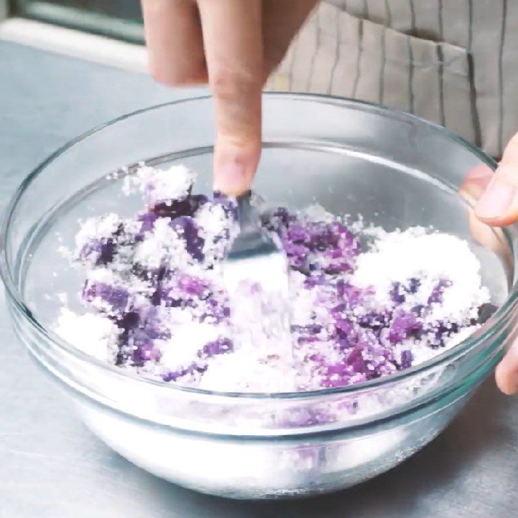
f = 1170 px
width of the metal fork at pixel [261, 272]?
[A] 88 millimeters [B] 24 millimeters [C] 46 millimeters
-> B
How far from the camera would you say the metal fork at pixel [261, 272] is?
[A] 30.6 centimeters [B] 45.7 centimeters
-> B
